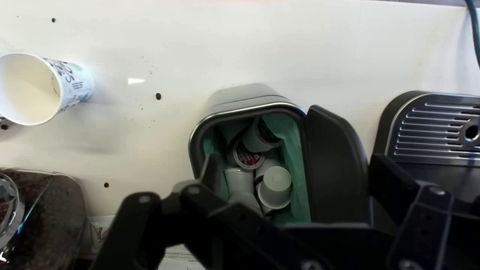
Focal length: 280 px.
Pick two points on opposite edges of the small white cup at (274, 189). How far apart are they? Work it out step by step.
Actual size ≈ 6.2 cm
Endpoints: (274, 166), (274, 209)
Size in the image = 209 - 166 = 43 px
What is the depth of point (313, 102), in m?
0.466
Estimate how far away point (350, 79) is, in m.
0.457
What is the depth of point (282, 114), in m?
0.263
